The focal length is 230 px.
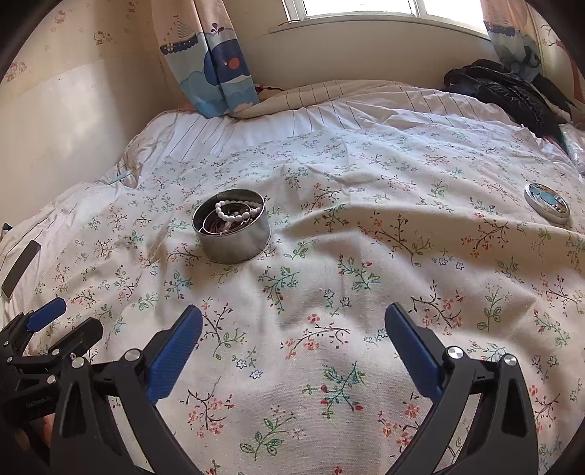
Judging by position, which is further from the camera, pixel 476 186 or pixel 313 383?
pixel 476 186

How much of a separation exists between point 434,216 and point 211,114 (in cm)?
94.2

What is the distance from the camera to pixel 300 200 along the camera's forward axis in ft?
1.05

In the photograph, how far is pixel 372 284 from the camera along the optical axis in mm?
192

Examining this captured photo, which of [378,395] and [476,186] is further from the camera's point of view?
[476,186]

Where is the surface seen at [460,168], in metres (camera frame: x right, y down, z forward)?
(0.261, -0.121, 0.266)

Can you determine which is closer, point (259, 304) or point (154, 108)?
point (259, 304)

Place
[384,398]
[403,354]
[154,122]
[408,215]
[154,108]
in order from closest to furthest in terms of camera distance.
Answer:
[403,354]
[384,398]
[408,215]
[154,122]
[154,108]

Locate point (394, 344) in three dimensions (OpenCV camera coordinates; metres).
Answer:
(0.050, 0.049, 0.095)

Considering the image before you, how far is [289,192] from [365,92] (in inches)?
25.69

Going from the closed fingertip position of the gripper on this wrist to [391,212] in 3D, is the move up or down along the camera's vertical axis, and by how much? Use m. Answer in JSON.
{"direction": "up", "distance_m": 0.071}

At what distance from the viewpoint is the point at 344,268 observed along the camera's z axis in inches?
8.74

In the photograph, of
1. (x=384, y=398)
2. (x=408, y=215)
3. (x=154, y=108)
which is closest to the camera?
(x=384, y=398)

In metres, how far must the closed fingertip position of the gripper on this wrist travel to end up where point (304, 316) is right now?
0.07

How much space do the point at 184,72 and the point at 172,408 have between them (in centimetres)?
113.6

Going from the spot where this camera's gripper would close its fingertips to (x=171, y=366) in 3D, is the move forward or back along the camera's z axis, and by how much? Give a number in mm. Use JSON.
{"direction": "back", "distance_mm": 58}

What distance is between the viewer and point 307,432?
105 mm

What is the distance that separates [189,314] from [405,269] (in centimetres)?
18.4

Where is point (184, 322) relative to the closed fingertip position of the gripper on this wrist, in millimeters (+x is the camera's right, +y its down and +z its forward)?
(-52, -1, -37)

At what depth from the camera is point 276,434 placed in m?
0.11

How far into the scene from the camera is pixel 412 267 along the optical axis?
7.75 inches

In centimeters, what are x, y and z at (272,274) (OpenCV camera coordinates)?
(-2.2, 3.1, 23.3)

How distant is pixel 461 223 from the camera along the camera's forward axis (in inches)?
7.24

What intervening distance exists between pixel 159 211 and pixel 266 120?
55.2 centimetres

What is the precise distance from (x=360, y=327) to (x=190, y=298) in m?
0.18

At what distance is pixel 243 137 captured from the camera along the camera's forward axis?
683 millimetres

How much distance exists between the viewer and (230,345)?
183mm
